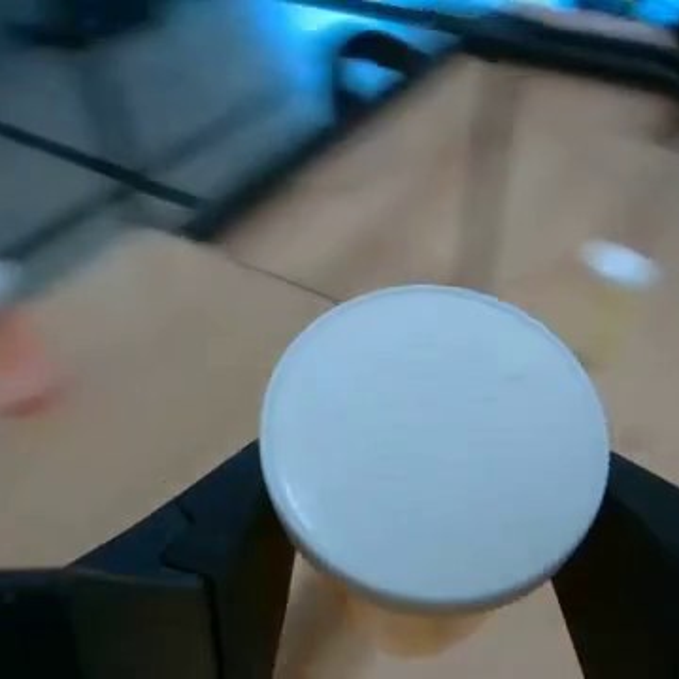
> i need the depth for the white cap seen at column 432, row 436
7.9 centimeters
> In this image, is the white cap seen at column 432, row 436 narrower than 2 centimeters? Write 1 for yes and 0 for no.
0
